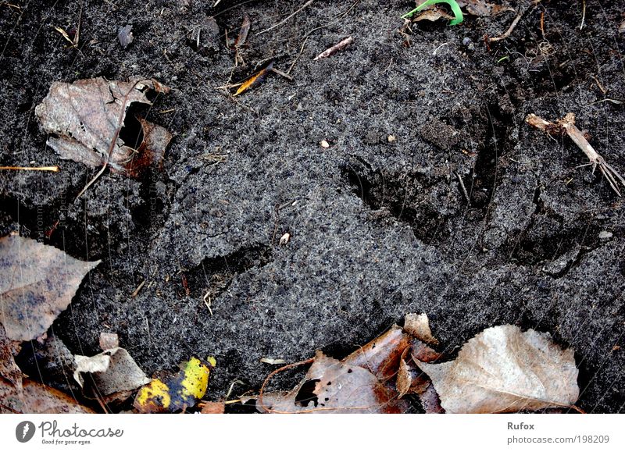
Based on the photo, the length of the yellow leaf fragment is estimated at 3.6 centimeters.
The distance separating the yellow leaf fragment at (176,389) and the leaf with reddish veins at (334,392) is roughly 6.3 centimeters.
